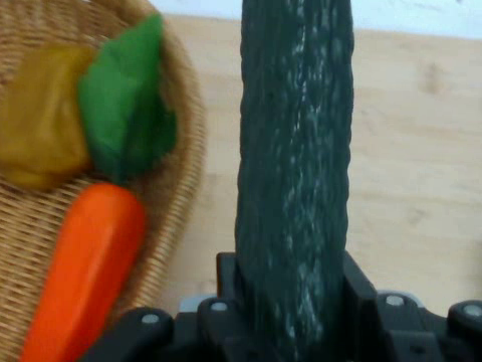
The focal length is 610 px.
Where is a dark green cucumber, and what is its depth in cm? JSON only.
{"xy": [296, 156], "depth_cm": 15.7}
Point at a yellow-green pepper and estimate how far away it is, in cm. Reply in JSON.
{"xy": [42, 119], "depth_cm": 33.6}
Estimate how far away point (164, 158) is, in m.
0.372
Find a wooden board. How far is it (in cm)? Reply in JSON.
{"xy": [426, 156], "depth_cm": 37.5}
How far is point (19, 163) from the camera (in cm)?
33.9
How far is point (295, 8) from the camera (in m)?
0.156
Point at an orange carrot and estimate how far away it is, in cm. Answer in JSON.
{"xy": [80, 277], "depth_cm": 32.1}
